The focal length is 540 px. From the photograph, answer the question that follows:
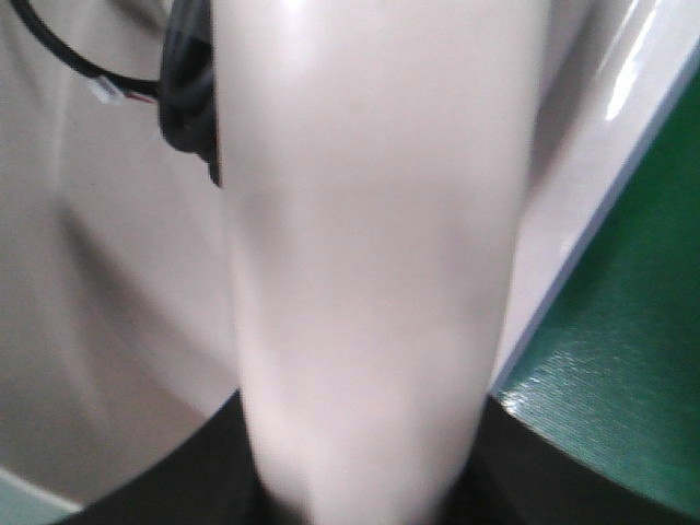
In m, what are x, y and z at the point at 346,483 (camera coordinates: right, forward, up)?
(-0.001, 0.079, -0.035)

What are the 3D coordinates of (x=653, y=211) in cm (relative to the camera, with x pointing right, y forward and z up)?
(8.7, 15.7, 0.9)

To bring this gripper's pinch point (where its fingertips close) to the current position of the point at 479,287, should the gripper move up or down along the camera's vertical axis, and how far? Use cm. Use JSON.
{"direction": "up", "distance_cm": 2.4}

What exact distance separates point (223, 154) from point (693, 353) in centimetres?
15.7

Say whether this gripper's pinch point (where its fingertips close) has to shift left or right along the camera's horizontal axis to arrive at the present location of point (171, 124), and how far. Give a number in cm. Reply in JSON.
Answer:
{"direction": "left", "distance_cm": 4.3}

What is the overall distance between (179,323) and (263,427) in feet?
0.378

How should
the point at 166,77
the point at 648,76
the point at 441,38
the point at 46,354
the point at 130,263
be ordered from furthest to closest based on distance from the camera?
the point at 130,263 > the point at 46,354 > the point at 648,76 > the point at 166,77 > the point at 441,38

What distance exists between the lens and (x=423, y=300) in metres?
0.075

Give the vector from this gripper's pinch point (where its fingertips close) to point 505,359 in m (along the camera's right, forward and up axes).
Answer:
(0.049, 0.049, -0.006)

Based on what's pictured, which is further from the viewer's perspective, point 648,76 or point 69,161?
point 69,161

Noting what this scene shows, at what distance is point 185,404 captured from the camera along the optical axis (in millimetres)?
189

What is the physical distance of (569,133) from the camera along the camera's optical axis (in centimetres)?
15.4

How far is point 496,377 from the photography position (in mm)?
165

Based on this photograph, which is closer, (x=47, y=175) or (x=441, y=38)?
(x=441, y=38)

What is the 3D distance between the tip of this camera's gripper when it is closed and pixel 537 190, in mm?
81

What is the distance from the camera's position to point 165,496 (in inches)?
2.48

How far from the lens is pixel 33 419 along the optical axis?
156mm

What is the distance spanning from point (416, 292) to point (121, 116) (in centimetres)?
13.9

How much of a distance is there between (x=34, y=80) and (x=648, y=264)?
0.624 ft

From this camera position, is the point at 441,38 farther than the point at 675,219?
No

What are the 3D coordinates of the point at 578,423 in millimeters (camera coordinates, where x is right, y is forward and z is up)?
(76, 182, -61)

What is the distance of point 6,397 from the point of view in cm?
15.2

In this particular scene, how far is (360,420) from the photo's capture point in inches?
3.05

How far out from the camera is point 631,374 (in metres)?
0.173

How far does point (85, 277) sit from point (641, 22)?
18.3 centimetres

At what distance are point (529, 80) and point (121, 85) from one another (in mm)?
127

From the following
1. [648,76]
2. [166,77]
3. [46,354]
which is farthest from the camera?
[46,354]
